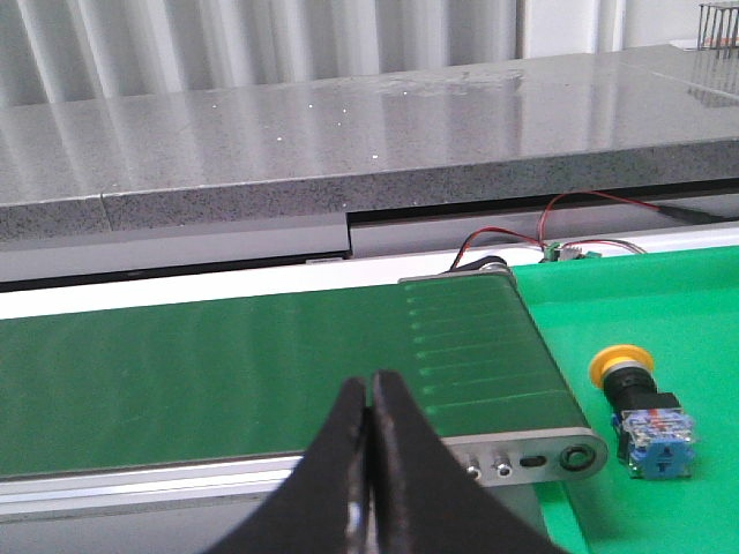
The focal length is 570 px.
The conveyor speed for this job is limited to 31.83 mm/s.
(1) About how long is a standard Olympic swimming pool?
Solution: A standard Olympic swimming pool is 50 metres long.
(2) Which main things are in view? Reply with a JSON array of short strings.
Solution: ["dark green flat panel with a metal edge", "bright green surface", "grey speckled stone slab", "red and black wires", "small black and yellow object with a clear bluish block end", "dark gripper"]
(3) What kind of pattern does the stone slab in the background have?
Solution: The stone slab has a fine grey speckled pattern.
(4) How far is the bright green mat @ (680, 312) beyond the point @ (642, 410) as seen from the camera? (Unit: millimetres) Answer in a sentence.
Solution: The bright green mat @ (680, 312) sits deeper in the scene than the point @ (642, 410), by 128 mm.
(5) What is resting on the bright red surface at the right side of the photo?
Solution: The surface at the right is bright green, not red, and a small black and yellow object with a clear bluish block end rests on it.
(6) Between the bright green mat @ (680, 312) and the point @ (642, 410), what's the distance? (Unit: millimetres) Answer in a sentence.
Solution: Between the bright green mat @ (680, 312) and the point @ (642, 410), the distance is 163 mm.
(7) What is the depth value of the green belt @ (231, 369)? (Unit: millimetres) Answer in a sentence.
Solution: The green belt @ (231, 369) sits 320 mm from the camera.
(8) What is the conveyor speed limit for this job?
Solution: The conveyor speed limit is 31.83 mm/s.
